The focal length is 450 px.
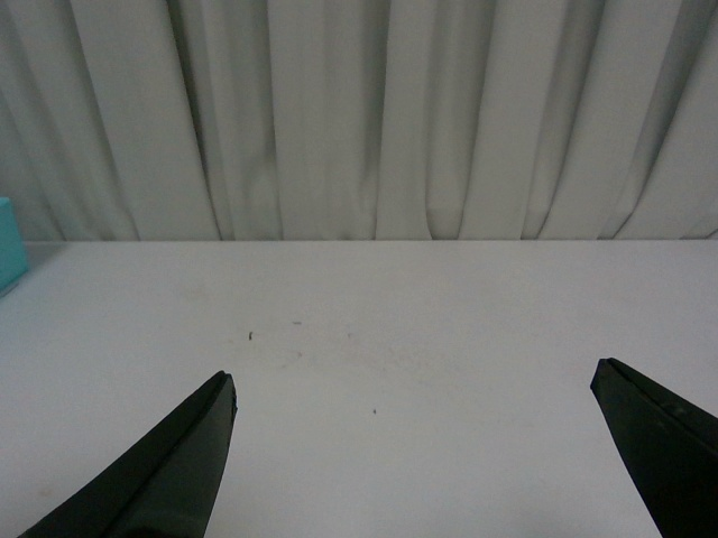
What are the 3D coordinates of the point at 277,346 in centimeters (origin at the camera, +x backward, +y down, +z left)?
(-48.8, 7.9, 8.9)

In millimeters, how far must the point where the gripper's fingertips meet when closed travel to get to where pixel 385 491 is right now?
281

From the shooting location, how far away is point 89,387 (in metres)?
0.44

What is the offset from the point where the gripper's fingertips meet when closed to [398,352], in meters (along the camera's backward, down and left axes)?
(-0.376, 0.061, -0.034)

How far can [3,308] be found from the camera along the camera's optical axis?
576mm

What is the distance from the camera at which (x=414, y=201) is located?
61.9 centimetres

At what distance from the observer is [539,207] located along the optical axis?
65.0 centimetres

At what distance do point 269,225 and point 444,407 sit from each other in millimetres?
374

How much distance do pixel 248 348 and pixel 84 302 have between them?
26.5 centimetres

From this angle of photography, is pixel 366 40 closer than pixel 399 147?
Yes

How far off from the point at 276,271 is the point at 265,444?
0.29m

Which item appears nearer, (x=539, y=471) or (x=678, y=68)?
(x=539, y=471)

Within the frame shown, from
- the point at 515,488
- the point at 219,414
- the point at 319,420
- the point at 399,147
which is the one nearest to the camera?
the point at 219,414

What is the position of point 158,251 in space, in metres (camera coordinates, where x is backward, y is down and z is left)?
(-0.666, -0.034, 0.300)

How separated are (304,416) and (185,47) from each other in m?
0.45

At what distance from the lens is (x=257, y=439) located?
38.4 centimetres

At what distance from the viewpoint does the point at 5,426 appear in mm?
403

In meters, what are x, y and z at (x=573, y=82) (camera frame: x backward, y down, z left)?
(-0.561, -0.244, -0.271)

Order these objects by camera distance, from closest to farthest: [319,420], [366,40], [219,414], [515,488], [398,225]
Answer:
[219,414] → [515,488] → [319,420] → [366,40] → [398,225]

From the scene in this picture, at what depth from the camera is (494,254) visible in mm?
694

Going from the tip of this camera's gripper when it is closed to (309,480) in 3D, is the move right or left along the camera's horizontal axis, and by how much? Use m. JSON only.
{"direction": "left", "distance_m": 0.048}

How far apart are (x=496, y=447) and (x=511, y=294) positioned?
0.860 feet

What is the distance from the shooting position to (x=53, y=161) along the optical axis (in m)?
0.59

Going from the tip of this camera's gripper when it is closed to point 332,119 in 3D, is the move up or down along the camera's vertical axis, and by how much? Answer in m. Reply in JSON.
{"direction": "up", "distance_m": 0.220}

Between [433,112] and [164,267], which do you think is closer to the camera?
[433,112]

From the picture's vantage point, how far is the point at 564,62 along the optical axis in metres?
0.55

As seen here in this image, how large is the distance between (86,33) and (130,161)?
5.97 inches
